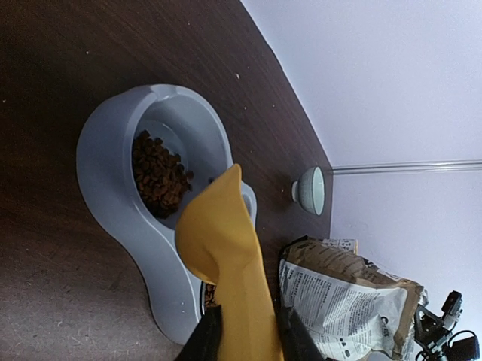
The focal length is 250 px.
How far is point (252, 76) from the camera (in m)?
0.43
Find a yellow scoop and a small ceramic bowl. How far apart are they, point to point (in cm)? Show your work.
Yellow scoop: at (216, 238), depth ≈ 12.1 cm
Small ceramic bowl: at (309, 188), depth ≈ 52.9 cm
Difference in the image plane ≈ 14.7 cm
Depth difference = 52.9 - 12.1 = 40.8 cm
Straight-line distance = √(difference in the image plane² + depth difference²) = √(14.7² + 40.8²) = 43.4 cm
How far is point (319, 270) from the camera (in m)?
0.43
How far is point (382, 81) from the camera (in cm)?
57.4
